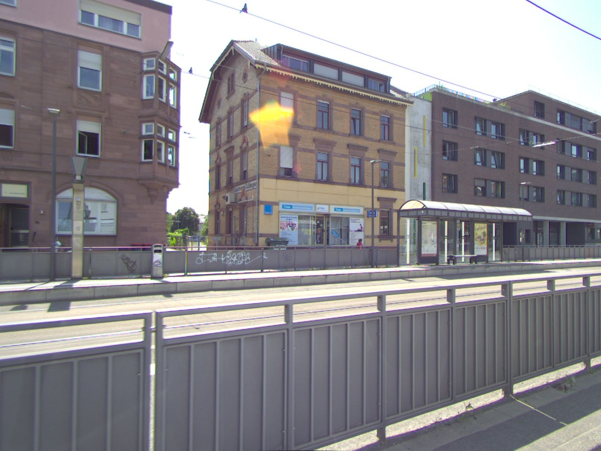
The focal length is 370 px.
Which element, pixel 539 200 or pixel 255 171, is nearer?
pixel 255 171

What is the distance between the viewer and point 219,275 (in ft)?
36.2

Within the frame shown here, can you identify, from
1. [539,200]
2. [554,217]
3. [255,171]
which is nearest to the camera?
[255,171]

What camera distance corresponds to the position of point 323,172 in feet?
91.9

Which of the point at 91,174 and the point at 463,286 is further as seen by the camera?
the point at 91,174

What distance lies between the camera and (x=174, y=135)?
22.8m

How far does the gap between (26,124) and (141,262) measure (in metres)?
12.2

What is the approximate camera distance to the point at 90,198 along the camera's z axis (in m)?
20.2

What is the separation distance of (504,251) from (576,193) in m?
33.8

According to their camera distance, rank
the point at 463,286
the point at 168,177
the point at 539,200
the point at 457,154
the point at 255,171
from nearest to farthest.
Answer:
the point at 463,286, the point at 168,177, the point at 255,171, the point at 457,154, the point at 539,200

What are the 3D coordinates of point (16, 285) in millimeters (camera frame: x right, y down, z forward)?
(-6596, 1329, 8714)

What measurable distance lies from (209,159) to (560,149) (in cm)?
4133

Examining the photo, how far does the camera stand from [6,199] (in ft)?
67.7

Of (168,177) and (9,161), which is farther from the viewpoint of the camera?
(168,177)

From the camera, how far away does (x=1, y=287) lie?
8565 millimetres

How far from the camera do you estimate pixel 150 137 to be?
21.4 m

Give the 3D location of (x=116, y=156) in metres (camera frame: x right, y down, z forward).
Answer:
(-10.09, -3.60, 20.48)

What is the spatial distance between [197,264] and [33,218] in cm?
1137

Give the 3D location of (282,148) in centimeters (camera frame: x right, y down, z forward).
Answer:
(-127, -512, 2581)

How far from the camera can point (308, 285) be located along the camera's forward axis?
10.9 meters

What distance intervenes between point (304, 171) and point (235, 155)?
19.3 feet

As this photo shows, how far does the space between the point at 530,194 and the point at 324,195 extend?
27.5 metres

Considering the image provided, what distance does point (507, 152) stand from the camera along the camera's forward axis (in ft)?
126
